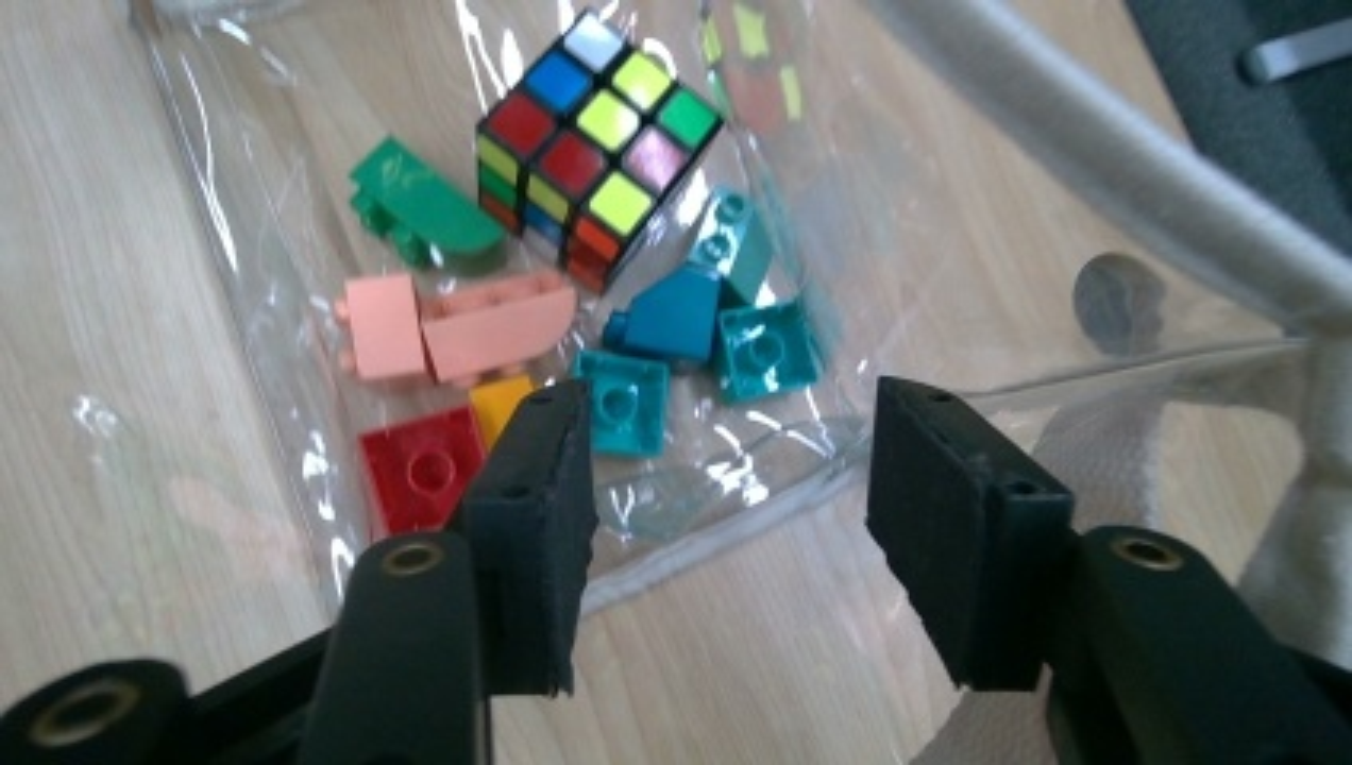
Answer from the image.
**If you ran np.fliplr on the photo, which side would the red square block seen at (425, 454) appear on, left or right?**
right

**To approach the red square block seen at (425, 454), should a gripper at the image's centre head left or right in the picture?**
left

**If columns are counted from the image's left edge, is the teal block seen at (734, 250)'s column number minus the yellow block seen at (495, 390)'s negative or positive?**
positive

**If this image were rotated 180 degrees, on which side of the yellow block seen at (495, 390) would the teal block seen at (734, 250) be, right or left?**
left

**In OpenGL-style texture coordinates with v = 0 at the bottom of the image, which has the smaller v, the cube puzzle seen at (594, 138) or the red square block seen at (425, 454)?**
the red square block

**If the photo is rotated 90 degrees clockwise, which ends up farther right: the teal block seen at (734, 250) or the red square block seen at (425, 454)?**
the teal block

